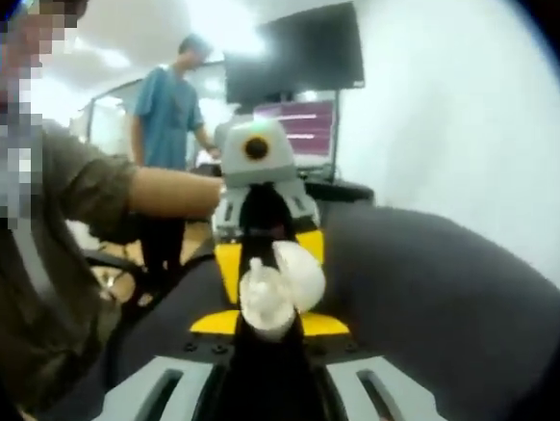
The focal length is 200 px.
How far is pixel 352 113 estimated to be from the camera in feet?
5.555

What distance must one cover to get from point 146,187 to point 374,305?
13.52 inches

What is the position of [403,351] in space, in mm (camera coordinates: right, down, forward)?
(84, 92, 92)

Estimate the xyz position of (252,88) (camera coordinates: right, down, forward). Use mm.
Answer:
(-110, -521, 748)

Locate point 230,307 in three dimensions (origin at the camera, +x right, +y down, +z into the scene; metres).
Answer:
(-0.037, 0.073, 0.138)

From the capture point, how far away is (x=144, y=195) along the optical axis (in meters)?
0.276

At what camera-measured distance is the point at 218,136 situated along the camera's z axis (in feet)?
0.684

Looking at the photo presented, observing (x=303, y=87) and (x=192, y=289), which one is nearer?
(x=192, y=289)

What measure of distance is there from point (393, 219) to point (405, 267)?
28.9 centimetres

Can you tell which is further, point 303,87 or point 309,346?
point 303,87

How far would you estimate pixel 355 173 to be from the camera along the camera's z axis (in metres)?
1.678

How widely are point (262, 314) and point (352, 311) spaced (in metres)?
0.090

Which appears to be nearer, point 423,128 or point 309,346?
point 309,346

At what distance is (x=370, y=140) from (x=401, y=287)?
140.7 cm

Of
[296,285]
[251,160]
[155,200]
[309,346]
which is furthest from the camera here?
[155,200]

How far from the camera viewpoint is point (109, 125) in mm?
2197

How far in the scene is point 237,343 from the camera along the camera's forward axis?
7.1 centimetres

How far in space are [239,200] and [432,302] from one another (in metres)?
0.219

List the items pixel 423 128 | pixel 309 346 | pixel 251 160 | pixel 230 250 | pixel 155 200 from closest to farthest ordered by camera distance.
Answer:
1. pixel 309 346
2. pixel 230 250
3. pixel 251 160
4. pixel 155 200
5. pixel 423 128

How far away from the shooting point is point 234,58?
0.754 m

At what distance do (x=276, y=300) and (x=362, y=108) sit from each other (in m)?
1.759

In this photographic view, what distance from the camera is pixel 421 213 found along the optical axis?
1.926 ft

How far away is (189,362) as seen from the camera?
1.94 inches
